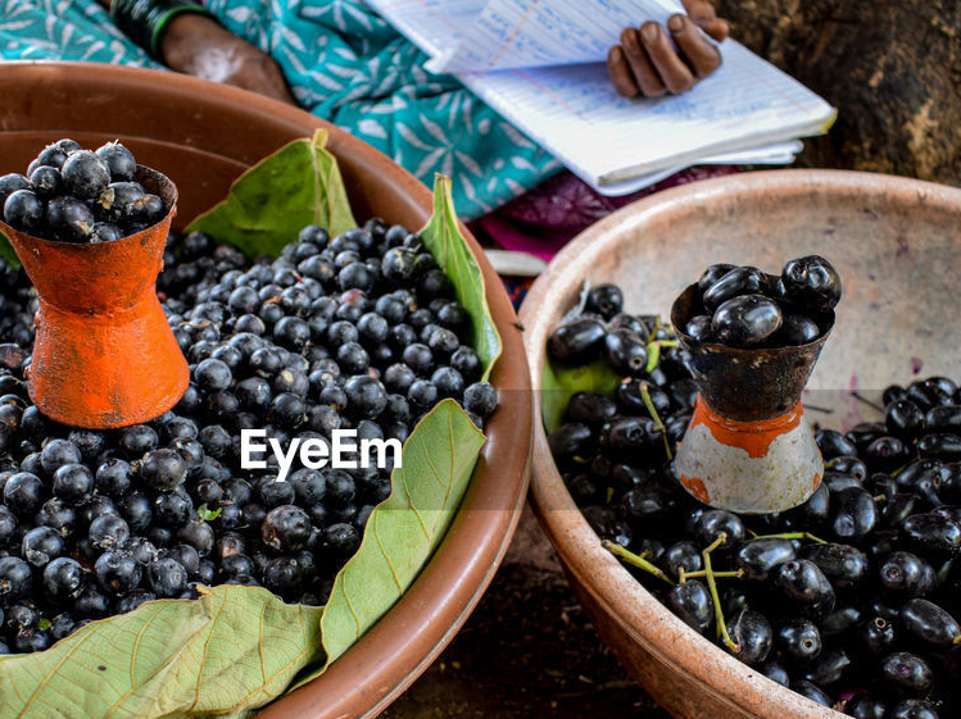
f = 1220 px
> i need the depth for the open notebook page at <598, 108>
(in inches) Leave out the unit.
30.6
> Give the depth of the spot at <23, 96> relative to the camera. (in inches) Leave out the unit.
26.2
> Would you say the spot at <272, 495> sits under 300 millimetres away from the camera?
nope
